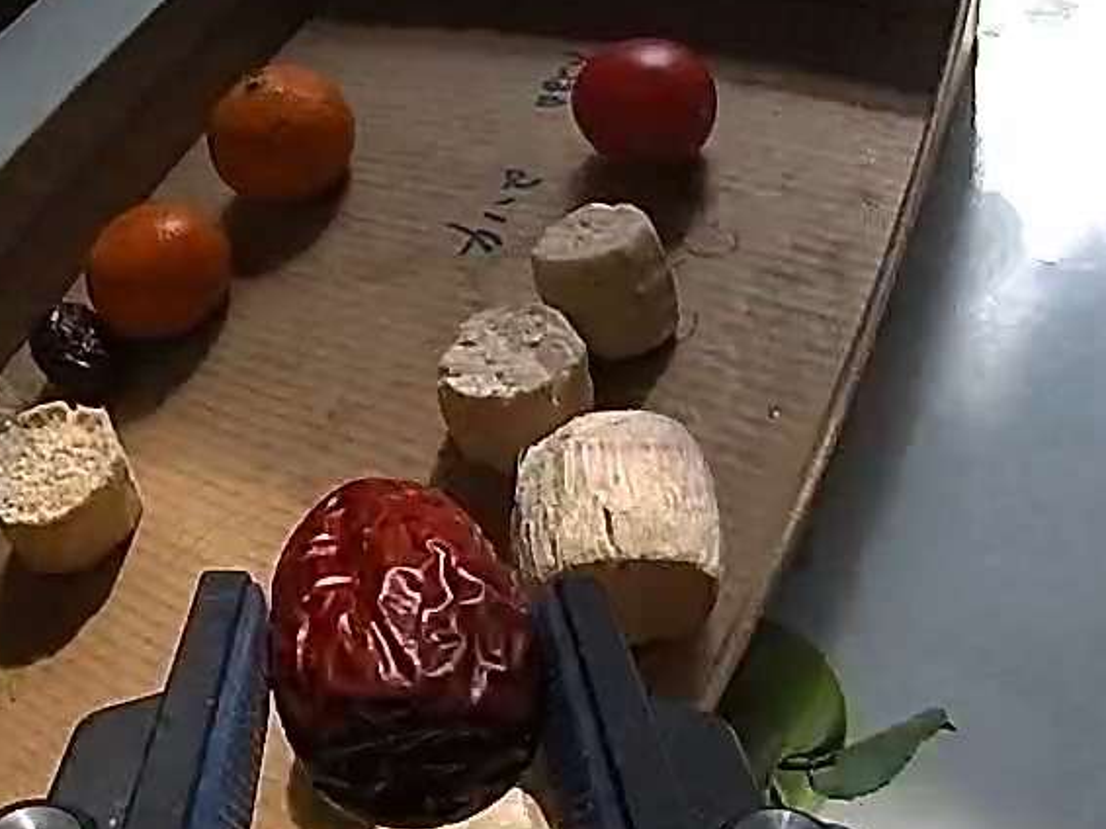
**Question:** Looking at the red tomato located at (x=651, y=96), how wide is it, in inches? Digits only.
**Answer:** 1.2

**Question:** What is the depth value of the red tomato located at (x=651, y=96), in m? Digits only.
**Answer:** 0.247

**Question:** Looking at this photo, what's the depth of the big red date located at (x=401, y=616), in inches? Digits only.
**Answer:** 4.4

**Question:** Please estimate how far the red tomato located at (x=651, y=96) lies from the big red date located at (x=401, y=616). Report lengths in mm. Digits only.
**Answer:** 163

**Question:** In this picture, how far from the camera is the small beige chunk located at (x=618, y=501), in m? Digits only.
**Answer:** 0.175

